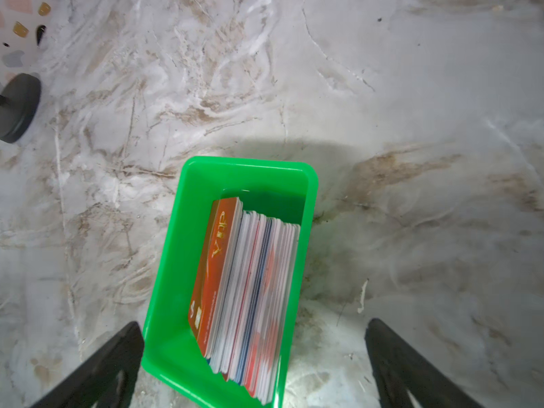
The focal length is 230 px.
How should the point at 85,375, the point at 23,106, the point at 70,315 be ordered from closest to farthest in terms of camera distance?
the point at 85,375
the point at 70,315
the point at 23,106

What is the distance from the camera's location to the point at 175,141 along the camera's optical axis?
0.221 meters

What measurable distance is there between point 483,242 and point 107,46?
1.451ft

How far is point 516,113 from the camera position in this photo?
0.446ft

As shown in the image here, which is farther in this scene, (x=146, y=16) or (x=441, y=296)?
(x=146, y=16)

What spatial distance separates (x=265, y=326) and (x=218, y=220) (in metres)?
0.069

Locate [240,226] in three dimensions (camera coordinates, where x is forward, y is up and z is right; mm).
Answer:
(137, -13, -20)

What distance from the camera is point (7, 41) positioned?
1.293 ft

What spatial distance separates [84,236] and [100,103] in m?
0.162

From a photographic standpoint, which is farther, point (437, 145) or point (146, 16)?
point (146, 16)

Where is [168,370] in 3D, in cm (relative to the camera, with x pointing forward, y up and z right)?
(13.9, -9.7, -6.5)

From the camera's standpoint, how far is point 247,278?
131mm

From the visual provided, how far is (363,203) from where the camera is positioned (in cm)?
15.2

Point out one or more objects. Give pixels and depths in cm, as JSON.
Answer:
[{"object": "tray", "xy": [244, 166], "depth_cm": 14.1}]

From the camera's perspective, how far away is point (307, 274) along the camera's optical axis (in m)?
0.156

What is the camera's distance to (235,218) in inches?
5.29

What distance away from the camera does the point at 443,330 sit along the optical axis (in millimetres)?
128

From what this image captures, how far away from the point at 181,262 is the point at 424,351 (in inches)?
6.08
